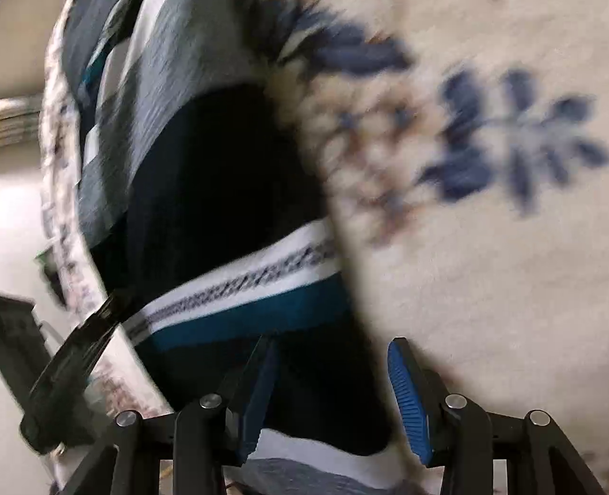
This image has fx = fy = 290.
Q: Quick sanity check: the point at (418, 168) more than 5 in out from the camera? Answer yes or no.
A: no
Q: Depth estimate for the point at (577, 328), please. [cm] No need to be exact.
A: 6
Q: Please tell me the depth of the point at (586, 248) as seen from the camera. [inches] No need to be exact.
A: 2
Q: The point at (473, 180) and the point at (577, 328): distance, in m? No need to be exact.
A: 0.06
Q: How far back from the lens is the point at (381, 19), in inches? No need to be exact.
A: 3
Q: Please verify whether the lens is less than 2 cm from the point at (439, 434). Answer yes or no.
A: no
